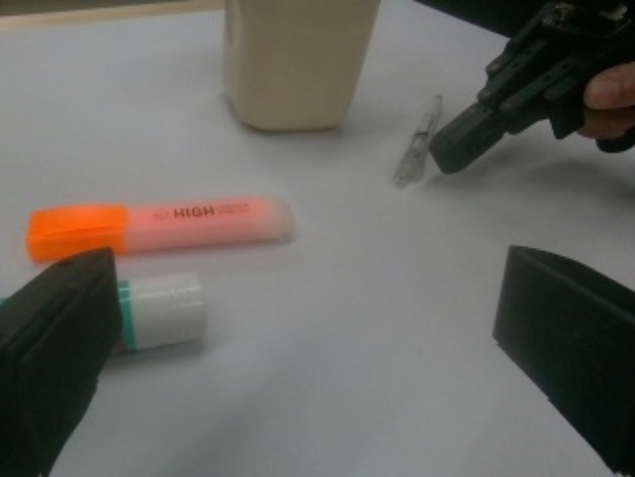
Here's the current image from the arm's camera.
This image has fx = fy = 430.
[request] A caption banner slides in from one edge of the photo. From which edge, top or bottom, must it come to cover the green-and-white tube seen at (161, 301) before the orange highlighter seen at (72, 229)?
[reply] bottom
[request] In a copy of this image mirrored left-to-right, is the pen seen at (409, 167) to the left or right of the orange highlighter seen at (72, 229)?
[reply] left
[request] Assuming they are the same real size, which would fill less of this camera's frame, the green-and-white tube seen at (161, 301) or the pen seen at (409, 167)?
[reply] the pen
[request] A robot ignoring depth compares the image sizes of the pen seen at (409, 167) and the green-and-white tube seen at (161, 301). Would it underestimate or overestimate the true size of the pen seen at (409, 167) relative to the green-and-white tube seen at (161, 301)?
[reply] underestimate
[request] If the camera image is displayed rotated a half-turn, which side, right or left, would the orange highlighter seen at (72, 229) be on relative to the pen seen at (409, 167)?
[reply] right
[request] If you crop this photo from the bottom edge upward, is the pen seen at (409, 167) the last of the two to be cut away, compared with the green-and-white tube seen at (161, 301)?
[reply] yes
